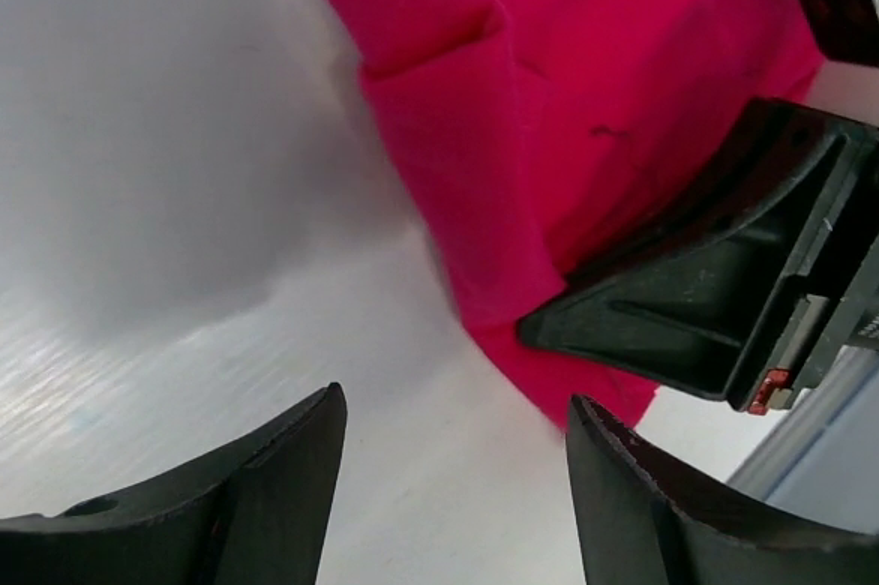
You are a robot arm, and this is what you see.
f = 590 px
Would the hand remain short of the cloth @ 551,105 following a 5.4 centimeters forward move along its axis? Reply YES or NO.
YES

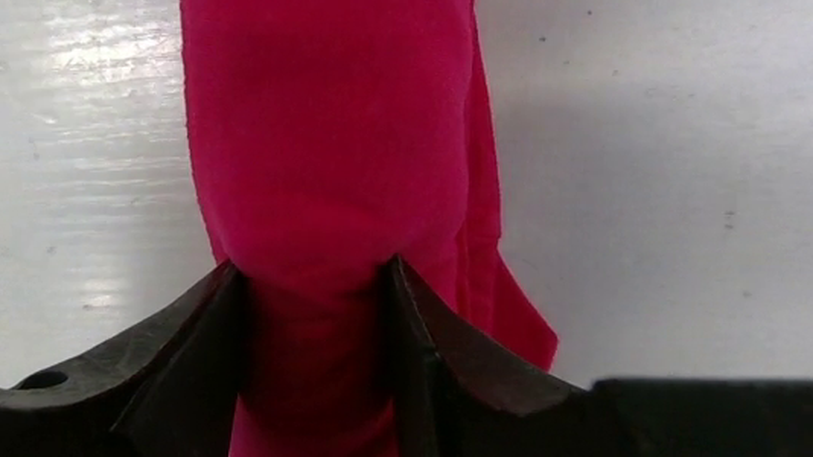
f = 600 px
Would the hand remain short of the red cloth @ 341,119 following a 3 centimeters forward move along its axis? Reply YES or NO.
NO

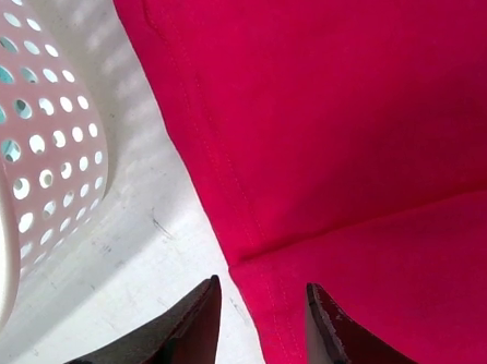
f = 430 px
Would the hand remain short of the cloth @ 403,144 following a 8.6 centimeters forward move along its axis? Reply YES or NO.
NO

